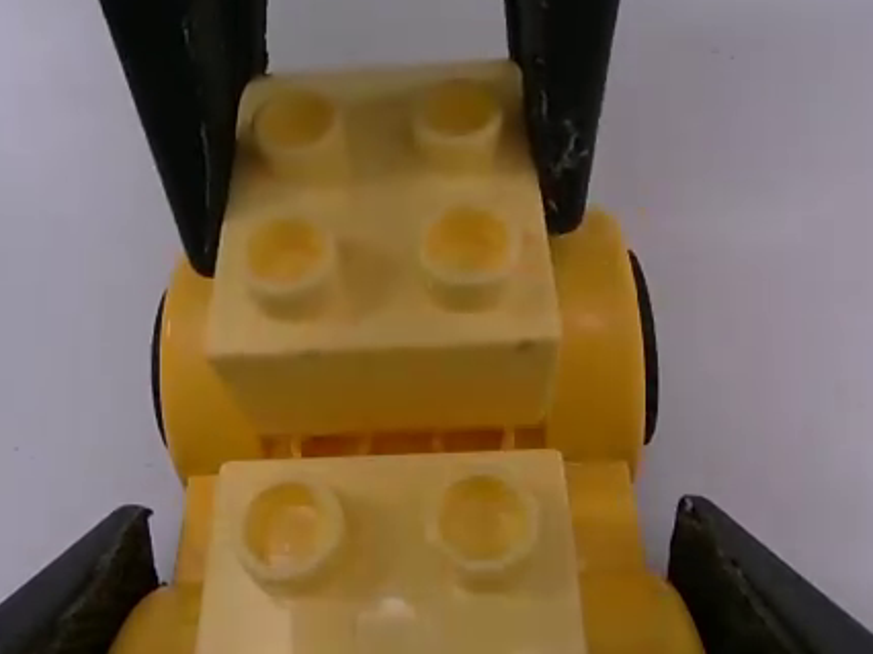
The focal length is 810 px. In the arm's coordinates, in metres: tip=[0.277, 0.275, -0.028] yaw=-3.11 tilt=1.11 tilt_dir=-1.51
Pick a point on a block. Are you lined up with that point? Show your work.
Block: at (392, 595)
Spot straight below the gripper: (416, 552)
Offset right in the image ~ 0.001 m
Offset up in the image ~ -0.013 m
Image right, in the arm's axes = (cos(yaw), sin(yaw)) = (cos(-3.11), sin(-3.11)) = (-1.000, -0.032)
Image up, in the arm's axes = (-sin(yaw), cos(yaw)) = (0.032, -1.000)
Move = offset right * image right + offset up * image up = 0.001 * (-1.000, -0.032) + (-0.013) * (0.032, -1.000) = (-0.001, 0.013) m
New position = tip + move = (0.277, 0.275) + (-0.001, 0.013) = (0.276, 0.288) m
Distance to move = sqrt((-0.001)**2 + 0.013**2) = 0.013 m
Lined up (within 0.02 m)? 0.013 < 0.02, so yes
